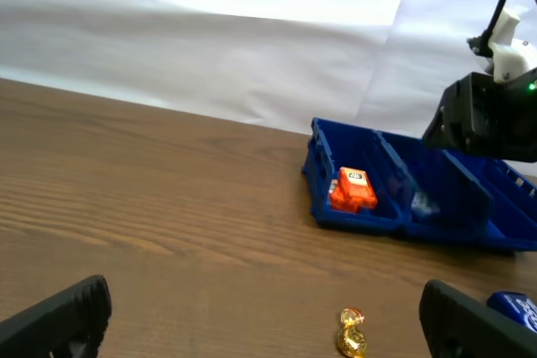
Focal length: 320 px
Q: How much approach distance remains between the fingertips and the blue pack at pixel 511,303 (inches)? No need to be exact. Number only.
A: 7
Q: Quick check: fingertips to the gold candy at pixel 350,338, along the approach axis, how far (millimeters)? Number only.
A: 109
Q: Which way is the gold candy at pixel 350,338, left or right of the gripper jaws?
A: right
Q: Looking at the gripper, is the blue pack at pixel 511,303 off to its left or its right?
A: right
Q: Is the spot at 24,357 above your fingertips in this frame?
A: no
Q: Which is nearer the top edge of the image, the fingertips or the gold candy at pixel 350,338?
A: the fingertips
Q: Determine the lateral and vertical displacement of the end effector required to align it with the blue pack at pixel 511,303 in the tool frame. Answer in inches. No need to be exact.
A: right 9, down 7
